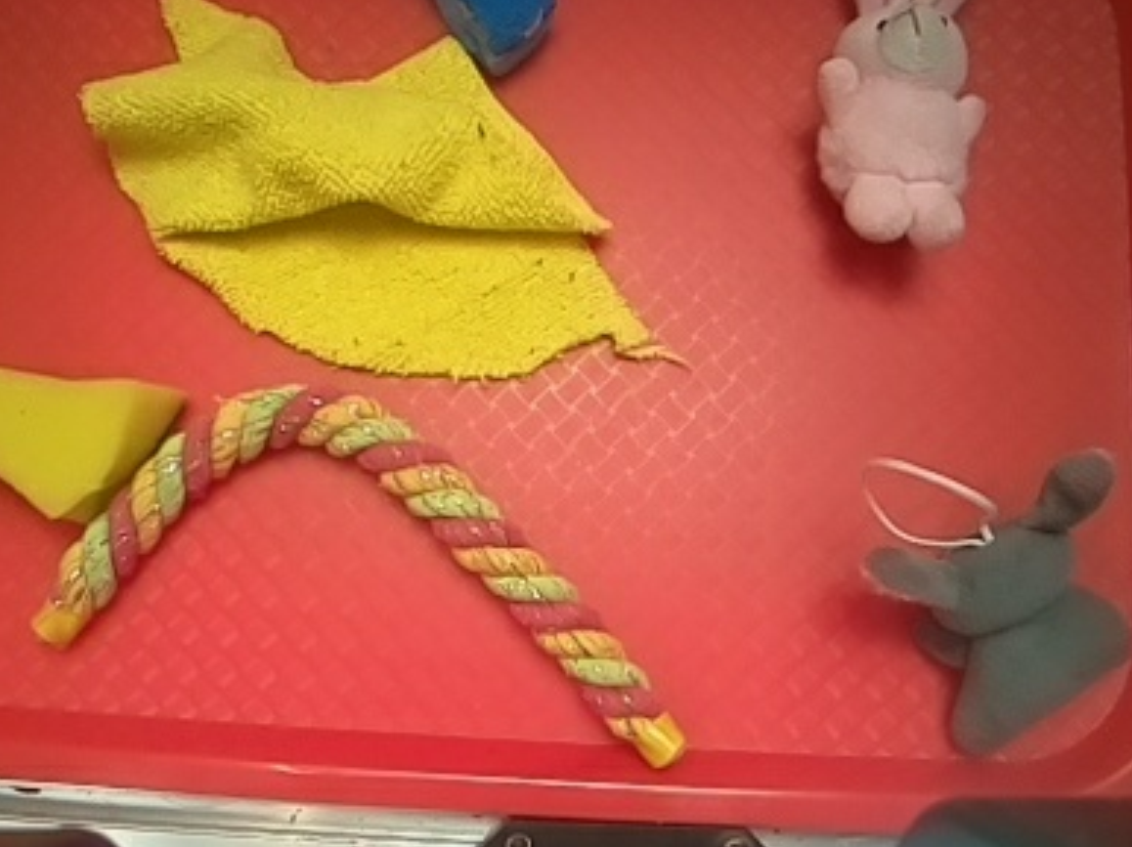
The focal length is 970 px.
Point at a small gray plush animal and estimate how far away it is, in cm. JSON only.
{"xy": [1016, 616], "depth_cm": 24.6}
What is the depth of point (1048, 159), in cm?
28.5
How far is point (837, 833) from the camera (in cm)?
26.7
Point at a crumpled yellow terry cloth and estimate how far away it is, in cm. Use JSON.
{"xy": [338, 212], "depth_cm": 28.9}
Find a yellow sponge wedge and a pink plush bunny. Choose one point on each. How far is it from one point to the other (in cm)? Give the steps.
Yellow sponge wedge: pixel (45, 438), depth ~ 27.8 cm
Pink plush bunny: pixel (901, 92), depth ~ 25.8 cm
Offset across the image ~ 25.9 cm
Depth offset = 27.8 - 25.8 = 2.0 cm
Straight-line distance = sqrt(offset across the image**2 + depth offset**2) = sqrt(25.9**2 + 2.0**2) = 26.0 cm
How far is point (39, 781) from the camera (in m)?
0.288
